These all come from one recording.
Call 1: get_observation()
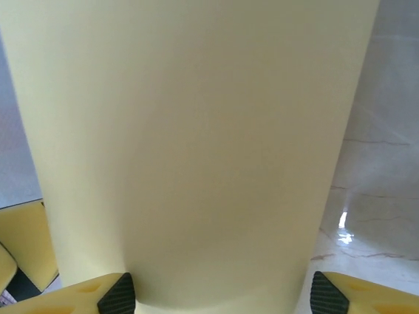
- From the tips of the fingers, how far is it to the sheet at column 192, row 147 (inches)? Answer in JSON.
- {"answer_in": 1.9}
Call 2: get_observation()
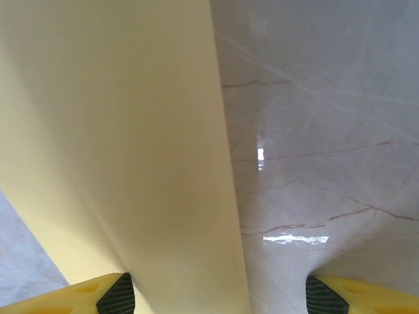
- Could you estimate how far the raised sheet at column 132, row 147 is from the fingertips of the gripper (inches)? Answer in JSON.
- {"answer_in": 2.1}
